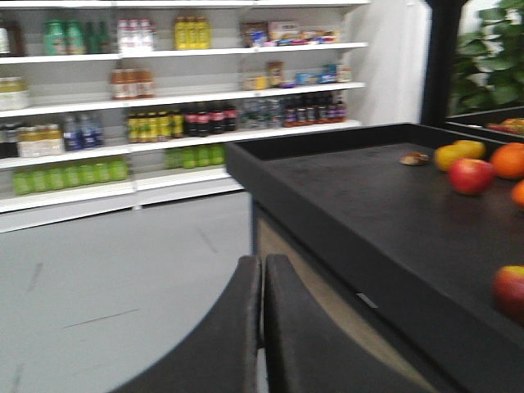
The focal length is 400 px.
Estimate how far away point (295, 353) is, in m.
0.070
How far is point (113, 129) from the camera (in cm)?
290.0
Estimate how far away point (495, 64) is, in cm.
249.3
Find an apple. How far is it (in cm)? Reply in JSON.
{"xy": [470, 175], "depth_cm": 93.3}
